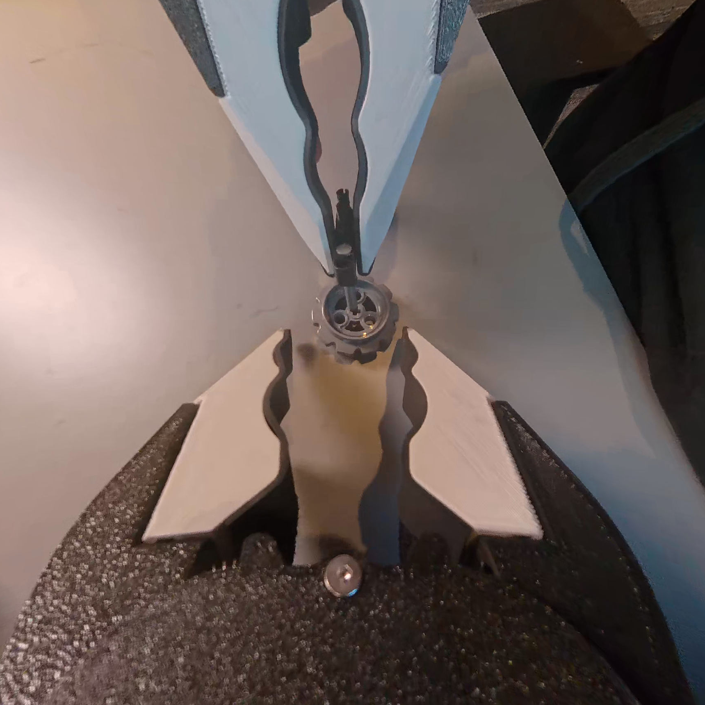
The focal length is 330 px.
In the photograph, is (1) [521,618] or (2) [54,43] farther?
(2) [54,43]

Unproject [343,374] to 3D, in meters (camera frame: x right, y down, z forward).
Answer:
(-0.004, 0.011, 0.156)

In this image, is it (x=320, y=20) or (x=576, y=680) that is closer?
(x=576, y=680)

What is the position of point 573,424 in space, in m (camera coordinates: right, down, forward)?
(0.102, 0.033, 0.150)

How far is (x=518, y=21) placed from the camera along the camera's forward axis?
0.32m

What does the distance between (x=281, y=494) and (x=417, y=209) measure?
166mm

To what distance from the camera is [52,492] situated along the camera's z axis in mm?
137

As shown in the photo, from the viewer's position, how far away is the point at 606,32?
1.072ft

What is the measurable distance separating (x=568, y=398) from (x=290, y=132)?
0.16m

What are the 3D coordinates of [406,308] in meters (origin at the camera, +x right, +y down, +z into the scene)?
(0.027, -0.022, 0.166)

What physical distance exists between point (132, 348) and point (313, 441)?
0.318ft

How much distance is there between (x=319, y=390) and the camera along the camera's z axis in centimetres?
15.3

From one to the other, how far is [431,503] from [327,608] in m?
0.03

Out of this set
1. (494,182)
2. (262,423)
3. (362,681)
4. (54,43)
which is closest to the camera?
(362,681)

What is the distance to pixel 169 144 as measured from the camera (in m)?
0.19

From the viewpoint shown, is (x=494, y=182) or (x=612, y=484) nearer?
(x=612, y=484)

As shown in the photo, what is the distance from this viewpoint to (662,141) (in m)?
0.14

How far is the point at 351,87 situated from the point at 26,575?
29.4 cm

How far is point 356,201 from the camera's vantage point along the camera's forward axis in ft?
0.38

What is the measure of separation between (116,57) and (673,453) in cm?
37.5

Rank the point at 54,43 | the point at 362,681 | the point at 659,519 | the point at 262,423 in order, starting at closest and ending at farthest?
1. the point at 362,681
2. the point at 262,423
3. the point at 659,519
4. the point at 54,43

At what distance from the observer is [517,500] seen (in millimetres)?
66

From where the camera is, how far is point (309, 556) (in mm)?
132
